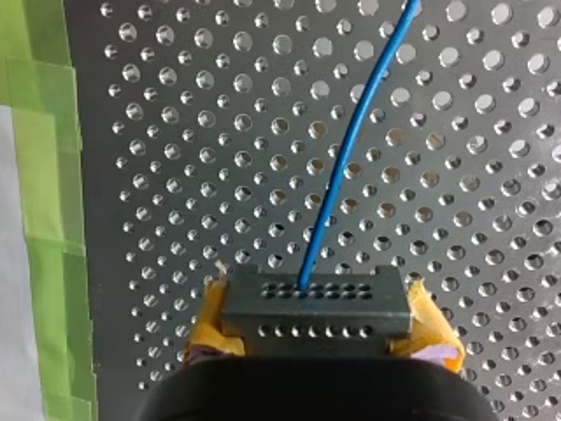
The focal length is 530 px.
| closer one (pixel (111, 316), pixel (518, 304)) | pixel (518, 304) |
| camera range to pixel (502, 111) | 25 cm |
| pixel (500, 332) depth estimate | 30 cm |
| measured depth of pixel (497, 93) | 25 cm |
